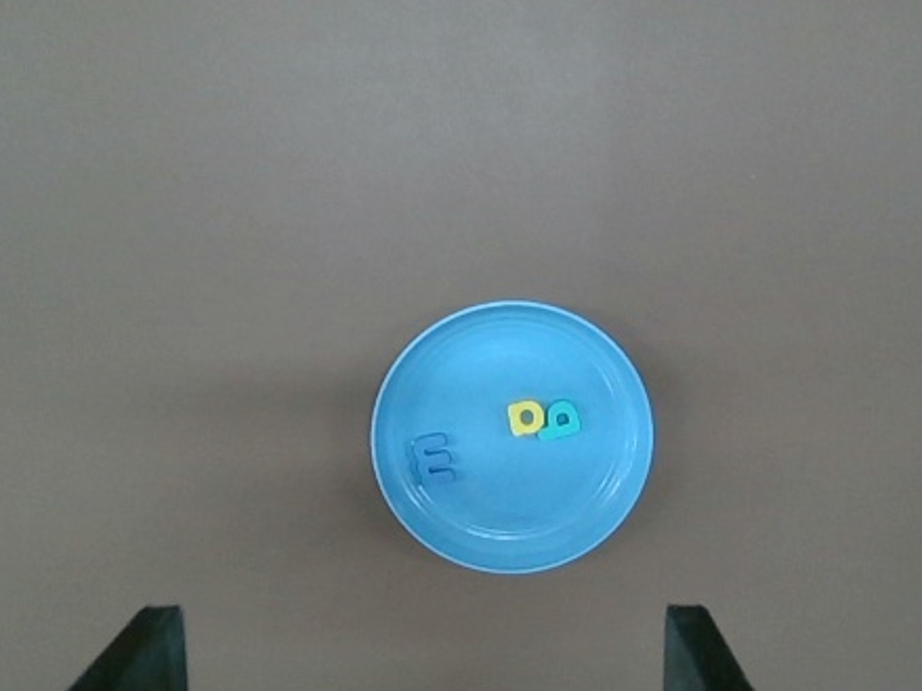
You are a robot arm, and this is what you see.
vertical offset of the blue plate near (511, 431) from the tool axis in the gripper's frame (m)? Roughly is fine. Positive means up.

-0.06

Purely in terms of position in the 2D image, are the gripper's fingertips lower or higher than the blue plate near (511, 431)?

lower

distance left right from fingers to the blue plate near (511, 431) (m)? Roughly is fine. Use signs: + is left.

-0.03

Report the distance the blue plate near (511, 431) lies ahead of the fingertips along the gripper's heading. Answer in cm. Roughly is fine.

42

